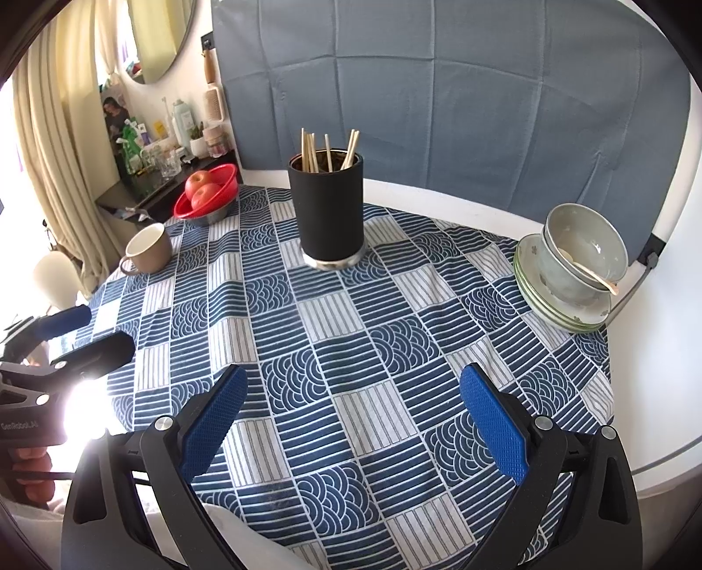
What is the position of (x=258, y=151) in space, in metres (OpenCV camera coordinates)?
(-0.270, -0.417, 0.692)

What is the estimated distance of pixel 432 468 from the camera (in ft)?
0.765

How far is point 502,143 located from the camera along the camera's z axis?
418 millimetres

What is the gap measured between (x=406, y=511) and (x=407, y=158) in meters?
0.626

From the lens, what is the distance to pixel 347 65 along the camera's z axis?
0.422 m

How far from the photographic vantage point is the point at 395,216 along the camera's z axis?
52.1cm

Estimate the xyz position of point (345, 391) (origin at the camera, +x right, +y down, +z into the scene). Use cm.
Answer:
(-0.5, 11.6, 30.0)

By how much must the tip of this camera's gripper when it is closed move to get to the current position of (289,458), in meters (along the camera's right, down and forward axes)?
(-0.066, 0.144, 0.119)

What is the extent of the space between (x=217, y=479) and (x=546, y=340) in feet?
1.550

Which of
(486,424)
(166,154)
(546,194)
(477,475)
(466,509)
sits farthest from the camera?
(166,154)

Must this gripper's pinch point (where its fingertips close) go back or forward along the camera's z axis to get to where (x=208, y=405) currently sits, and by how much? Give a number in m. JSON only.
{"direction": "back", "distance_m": 0.053}

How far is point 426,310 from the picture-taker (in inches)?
14.50

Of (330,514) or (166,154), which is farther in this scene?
(166,154)

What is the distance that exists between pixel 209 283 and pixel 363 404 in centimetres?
32.5

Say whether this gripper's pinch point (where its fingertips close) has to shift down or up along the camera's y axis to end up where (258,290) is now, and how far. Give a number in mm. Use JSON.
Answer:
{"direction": "up", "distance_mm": 39}

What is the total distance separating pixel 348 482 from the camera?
9.03 inches

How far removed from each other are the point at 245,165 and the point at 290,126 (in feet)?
0.807

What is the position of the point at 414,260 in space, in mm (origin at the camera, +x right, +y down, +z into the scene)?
(107, -52, 438)

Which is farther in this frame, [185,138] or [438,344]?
[185,138]

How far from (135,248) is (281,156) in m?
0.459

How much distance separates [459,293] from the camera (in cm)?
39.0

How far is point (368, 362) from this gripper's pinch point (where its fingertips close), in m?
0.204

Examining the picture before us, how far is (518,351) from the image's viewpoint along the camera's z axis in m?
0.316

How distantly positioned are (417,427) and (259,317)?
0.258m

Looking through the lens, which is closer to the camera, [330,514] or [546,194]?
[330,514]

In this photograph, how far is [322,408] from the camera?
11.25 inches

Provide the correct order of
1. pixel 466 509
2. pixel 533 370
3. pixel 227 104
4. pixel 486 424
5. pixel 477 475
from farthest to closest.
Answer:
pixel 227 104, pixel 533 370, pixel 477 475, pixel 466 509, pixel 486 424
